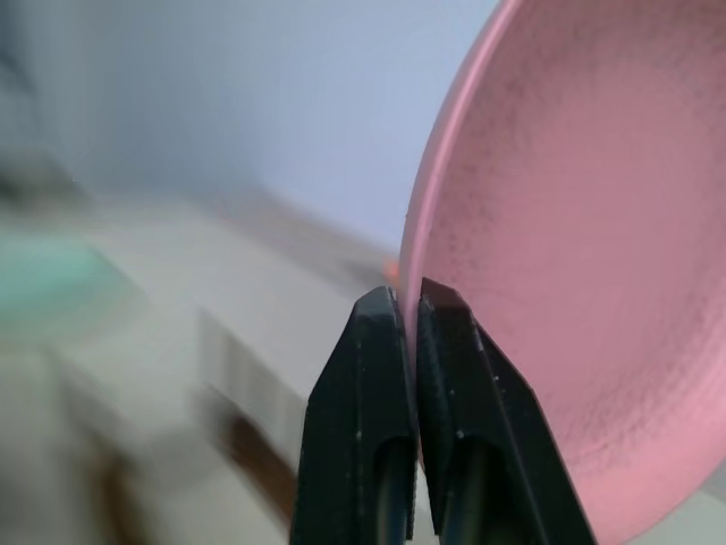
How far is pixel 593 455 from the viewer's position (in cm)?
14.5

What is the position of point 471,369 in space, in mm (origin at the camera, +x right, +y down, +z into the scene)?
(17, 14, 65)

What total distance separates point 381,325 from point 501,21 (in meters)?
0.05

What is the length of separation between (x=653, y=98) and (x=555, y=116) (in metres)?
0.04

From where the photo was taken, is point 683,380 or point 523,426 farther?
point 683,380

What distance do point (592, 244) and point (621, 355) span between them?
0.05 m

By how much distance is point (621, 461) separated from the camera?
0.488ft

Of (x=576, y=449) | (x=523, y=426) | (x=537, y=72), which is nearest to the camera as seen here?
(x=523, y=426)

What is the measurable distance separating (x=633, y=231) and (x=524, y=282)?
46 millimetres

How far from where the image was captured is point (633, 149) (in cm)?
12.5

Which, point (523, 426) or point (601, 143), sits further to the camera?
point (601, 143)

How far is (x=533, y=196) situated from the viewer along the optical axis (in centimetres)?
11.0

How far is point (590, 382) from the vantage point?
0.14 metres

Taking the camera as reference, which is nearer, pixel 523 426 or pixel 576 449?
pixel 523 426

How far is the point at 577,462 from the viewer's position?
141mm

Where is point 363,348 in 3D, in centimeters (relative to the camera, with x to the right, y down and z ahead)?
(0.1, 1.2, 6.9)

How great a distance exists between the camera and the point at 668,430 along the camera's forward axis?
0.514ft

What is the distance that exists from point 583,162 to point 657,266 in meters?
0.05

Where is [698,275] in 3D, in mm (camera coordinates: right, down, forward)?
(120, 1, 156)

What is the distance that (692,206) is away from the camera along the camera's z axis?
14.4 centimetres

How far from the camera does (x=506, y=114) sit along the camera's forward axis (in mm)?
99

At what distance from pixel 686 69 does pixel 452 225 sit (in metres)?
0.09

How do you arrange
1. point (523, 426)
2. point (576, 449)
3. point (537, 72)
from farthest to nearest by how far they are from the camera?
point (576, 449), point (537, 72), point (523, 426)
